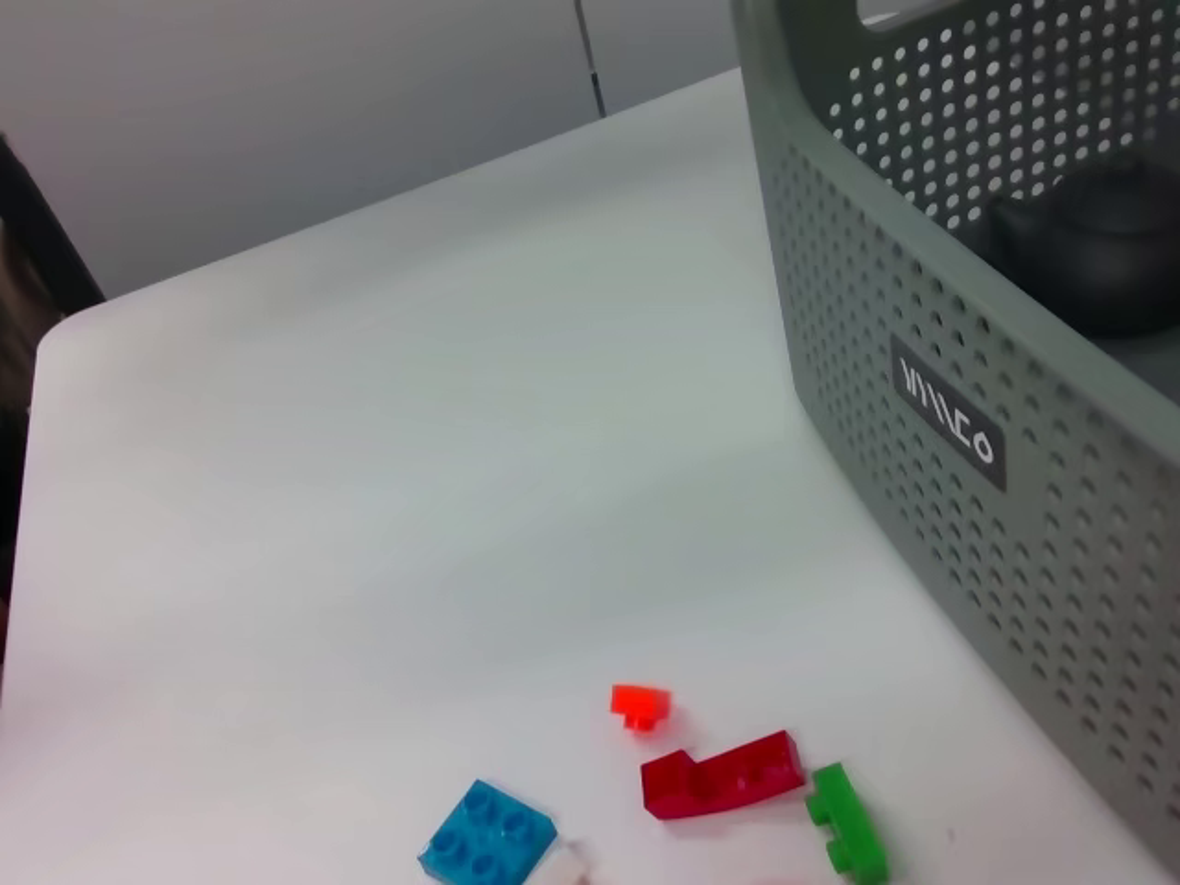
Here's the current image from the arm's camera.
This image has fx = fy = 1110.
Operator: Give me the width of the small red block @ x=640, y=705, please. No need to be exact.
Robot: I'd say 2 centimeters.
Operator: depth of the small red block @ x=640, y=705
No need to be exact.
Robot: About 37 centimeters.
